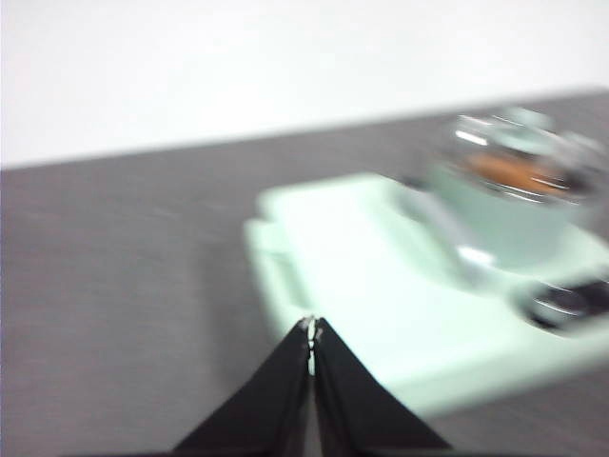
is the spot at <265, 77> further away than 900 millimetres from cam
No

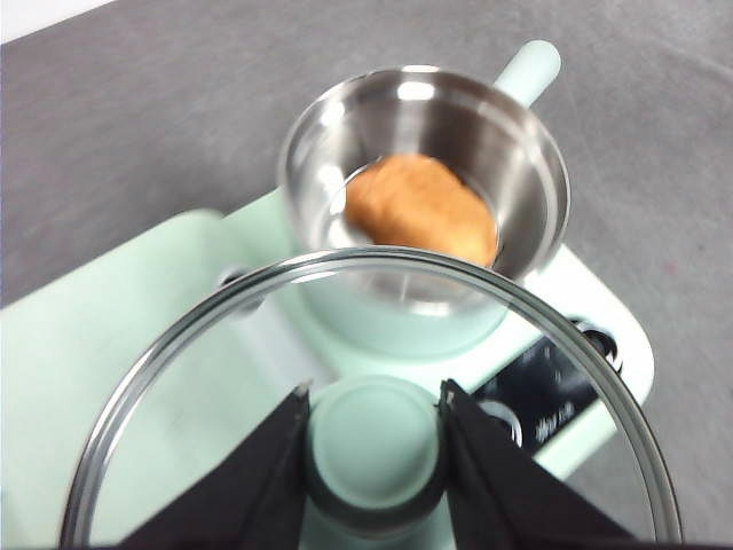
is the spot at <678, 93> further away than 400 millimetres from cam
Yes

